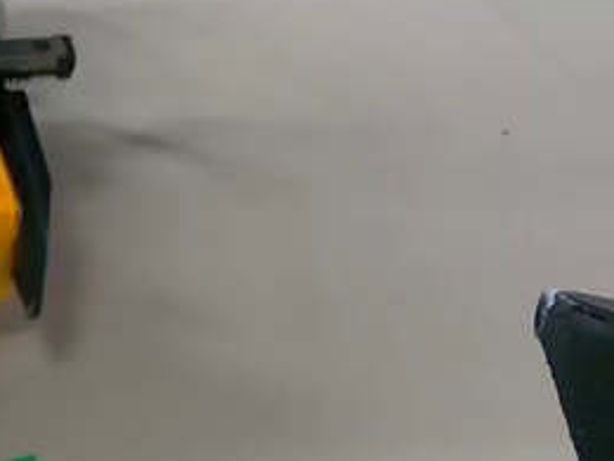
Check whether the distance from the camera to pixel (197, 235) exceeds 18 in.
Answer:
No
How far is pixel (208, 348) from where the picture was taken? Round it.
Answer:
Roughly 11 in
Measure the straight-line distance from pixel (296, 261) to pixel (208, 348). Round it.
Answer:
Roughly 2 in
Which one is deeper in the image, pixel (10, 185) or pixel (296, 261)?
Answer:
Pixel (296, 261)
7 in — is pixel (138, 133) closer than that to the camera?
Answer:
No
